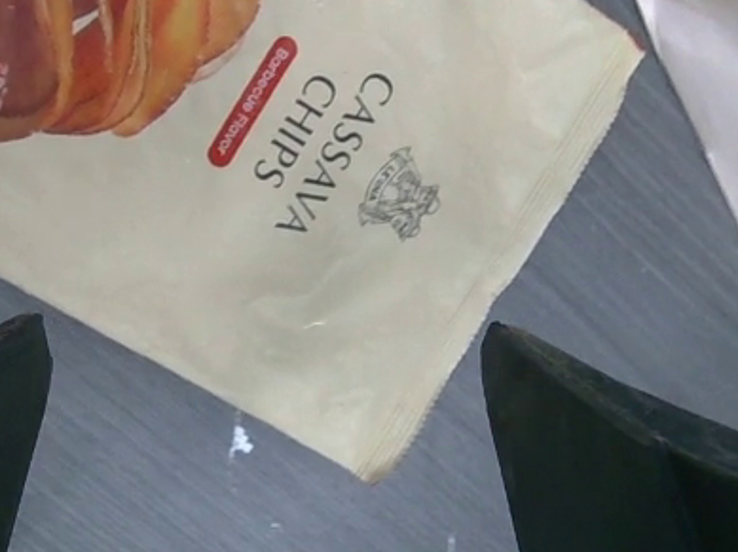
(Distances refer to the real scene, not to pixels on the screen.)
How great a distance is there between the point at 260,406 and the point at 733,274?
20.2 centimetres

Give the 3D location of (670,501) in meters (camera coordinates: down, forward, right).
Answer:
(0.024, 0.084, 0.032)

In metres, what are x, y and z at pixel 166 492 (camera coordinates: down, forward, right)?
(0.083, 0.279, -0.078)

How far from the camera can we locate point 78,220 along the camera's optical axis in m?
0.24

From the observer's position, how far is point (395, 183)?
27.0cm

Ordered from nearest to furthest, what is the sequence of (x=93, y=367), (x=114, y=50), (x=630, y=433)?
(x=630, y=433), (x=114, y=50), (x=93, y=367)

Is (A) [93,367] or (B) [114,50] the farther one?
(A) [93,367]

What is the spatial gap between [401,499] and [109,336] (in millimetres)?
134

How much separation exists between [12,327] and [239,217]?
0.13 m

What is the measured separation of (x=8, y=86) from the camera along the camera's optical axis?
0.22m

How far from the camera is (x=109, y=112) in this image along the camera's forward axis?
23.8 cm

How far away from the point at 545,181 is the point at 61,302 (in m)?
0.18

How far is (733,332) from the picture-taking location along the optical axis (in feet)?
1.08

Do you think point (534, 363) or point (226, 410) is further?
point (226, 410)

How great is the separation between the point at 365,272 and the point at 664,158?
0.433 feet

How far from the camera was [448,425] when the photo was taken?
0.30 metres

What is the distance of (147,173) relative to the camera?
246mm

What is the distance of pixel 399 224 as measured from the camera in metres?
0.27

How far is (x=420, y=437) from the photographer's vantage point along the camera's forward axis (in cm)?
30.1

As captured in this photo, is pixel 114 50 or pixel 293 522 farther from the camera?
pixel 293 522

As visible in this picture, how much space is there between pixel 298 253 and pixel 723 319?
18.4 centimetres

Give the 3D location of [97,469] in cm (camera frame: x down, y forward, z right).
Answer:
(7.3, 27.1, -10.2)

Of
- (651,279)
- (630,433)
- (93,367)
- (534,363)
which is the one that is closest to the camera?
(630,433)
